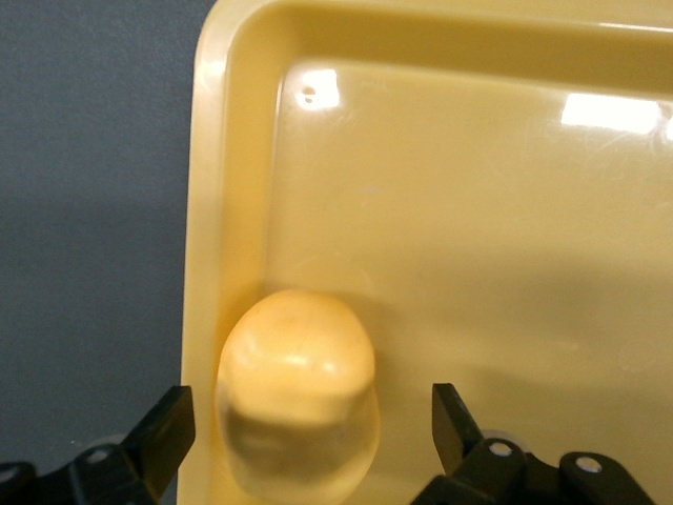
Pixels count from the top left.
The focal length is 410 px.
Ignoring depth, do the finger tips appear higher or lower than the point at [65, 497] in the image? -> higher
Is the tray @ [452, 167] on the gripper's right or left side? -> right
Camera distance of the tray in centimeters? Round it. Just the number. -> 17
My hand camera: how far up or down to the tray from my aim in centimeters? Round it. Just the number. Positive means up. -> 10
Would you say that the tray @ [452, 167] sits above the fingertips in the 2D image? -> yes
